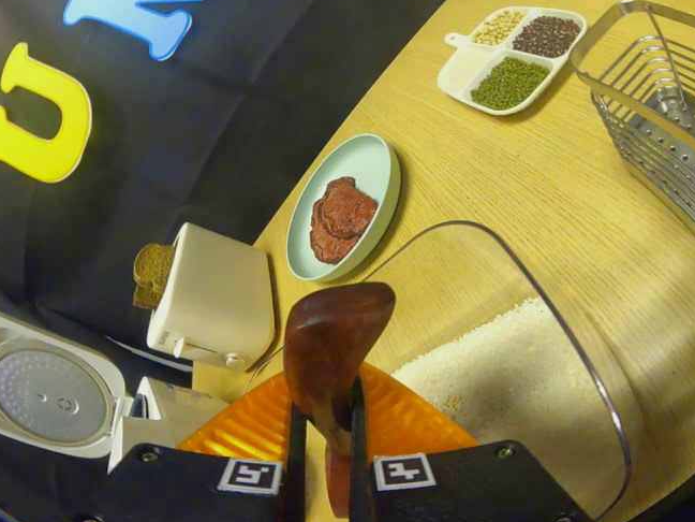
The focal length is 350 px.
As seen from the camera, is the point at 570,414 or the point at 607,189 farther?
the point at 607,189

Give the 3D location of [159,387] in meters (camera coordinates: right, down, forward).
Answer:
(-0.235, 0.193, 0.370)

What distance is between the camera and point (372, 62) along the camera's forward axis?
51.9cm

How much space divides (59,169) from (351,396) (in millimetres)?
811

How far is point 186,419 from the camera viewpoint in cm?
30.7

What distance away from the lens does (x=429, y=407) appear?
0.364ft

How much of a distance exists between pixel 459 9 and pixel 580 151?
1.340 feet

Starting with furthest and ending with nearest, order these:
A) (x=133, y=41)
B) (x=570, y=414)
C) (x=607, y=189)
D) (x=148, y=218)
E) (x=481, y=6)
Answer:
(x=148, y=218), (x=133, y=41), (x=481, y=6), (x=607, y=189), (x=570, y=414)

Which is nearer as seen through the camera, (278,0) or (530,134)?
(530,134)

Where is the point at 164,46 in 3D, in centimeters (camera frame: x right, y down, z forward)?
(-32.4, -42.5, 43.5)

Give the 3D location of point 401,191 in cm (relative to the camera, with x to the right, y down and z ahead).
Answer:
(6.1, -8.6, 37.1)

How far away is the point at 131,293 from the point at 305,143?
63.2 cm

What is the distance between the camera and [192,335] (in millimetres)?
415

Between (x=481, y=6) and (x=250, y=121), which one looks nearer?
(x=481, y=6)

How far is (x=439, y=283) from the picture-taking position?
284mm

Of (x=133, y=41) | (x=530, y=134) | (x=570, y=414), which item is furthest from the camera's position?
(x=133, y=41)

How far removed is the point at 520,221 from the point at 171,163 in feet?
2.074

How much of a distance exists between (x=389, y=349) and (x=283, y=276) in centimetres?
28.0

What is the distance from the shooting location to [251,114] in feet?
1.838

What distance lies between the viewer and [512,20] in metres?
0.268

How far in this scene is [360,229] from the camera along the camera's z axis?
1.241ft

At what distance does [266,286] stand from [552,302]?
409 millimetres

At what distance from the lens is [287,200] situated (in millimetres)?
661
